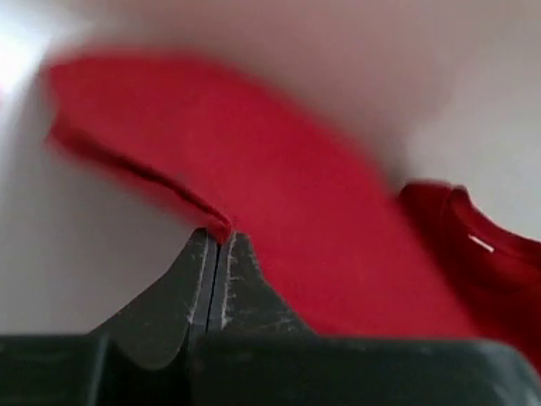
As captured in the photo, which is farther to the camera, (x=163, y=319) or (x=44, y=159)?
(x=44, y=159)

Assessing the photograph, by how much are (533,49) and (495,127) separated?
12.3 centimetres

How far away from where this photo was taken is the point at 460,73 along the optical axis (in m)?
0.605

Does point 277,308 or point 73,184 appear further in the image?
point 73,184

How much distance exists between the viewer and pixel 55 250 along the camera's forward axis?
0.494m

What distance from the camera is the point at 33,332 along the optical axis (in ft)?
1.539

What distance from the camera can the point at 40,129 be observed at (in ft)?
1.703

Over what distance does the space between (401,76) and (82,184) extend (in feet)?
1.190

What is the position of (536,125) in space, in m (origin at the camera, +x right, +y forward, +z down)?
(0.313, 0.661, -0.092)

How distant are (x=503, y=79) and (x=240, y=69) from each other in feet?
0.949

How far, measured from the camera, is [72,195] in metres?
0.520

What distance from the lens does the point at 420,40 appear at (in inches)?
22.46

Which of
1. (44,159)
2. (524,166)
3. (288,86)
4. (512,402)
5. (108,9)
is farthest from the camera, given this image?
(524,166)

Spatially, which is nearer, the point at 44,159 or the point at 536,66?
the point at 44,159

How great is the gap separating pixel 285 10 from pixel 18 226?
33.3 centimetres

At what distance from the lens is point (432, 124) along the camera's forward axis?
2.222 ft

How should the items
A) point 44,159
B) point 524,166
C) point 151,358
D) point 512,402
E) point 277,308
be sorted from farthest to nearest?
point 524,166 > point 44,159 > point 277,308 > point 151,358 > point 512,402

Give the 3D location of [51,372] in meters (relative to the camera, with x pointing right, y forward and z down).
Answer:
(-0.013, 0.033, 0.010)

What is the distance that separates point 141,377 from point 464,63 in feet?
2.008

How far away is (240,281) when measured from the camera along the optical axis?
0.105 meters

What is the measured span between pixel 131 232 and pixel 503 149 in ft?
1.541

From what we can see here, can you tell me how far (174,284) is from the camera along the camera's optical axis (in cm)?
10.3

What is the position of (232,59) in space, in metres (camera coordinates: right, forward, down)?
(-0.044, 0.623, -0.164)
